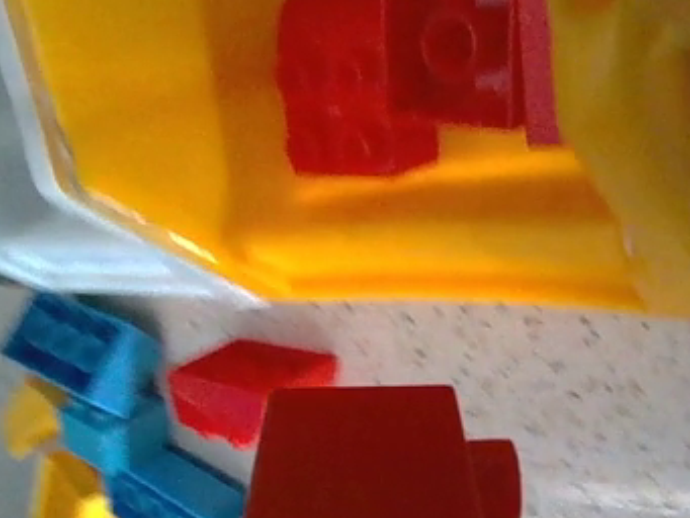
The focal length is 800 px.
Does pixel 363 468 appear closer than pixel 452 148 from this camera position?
Yes

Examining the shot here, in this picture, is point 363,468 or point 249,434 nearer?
point 363,468

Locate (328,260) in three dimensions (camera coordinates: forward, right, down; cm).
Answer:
(17.9, -0.3, 0.1)

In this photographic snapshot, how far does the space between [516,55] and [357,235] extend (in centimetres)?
4.8

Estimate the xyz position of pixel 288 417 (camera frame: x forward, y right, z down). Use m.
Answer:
(0.082, -0.006, 0.017)

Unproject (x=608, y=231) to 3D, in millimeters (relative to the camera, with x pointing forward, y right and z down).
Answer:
(130, 44, -4)

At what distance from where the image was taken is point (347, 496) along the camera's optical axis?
69 mm

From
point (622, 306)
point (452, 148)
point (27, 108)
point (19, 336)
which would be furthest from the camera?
point (19, 336)

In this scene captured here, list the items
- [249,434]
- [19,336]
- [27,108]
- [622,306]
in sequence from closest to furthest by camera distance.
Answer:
[622,306]
[27,108]
[249,434]
[19,336]

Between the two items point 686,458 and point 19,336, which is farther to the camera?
point 19,336

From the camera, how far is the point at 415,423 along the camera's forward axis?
0.263ft

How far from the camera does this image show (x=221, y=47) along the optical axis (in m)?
0.187

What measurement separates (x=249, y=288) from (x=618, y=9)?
0.127m

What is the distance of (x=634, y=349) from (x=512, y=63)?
7.4 centimetres

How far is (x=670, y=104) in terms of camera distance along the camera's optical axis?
0.317 ft

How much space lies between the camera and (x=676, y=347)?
6.78 inches

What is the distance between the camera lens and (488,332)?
0.205 metres

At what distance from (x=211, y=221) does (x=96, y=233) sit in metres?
0.067

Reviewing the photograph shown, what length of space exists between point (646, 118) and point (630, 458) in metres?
0.120

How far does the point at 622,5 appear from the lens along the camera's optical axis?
87 millimetres

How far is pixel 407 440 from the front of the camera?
78 mm

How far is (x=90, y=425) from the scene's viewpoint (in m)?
0.300

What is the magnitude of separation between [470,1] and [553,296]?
0.058 m
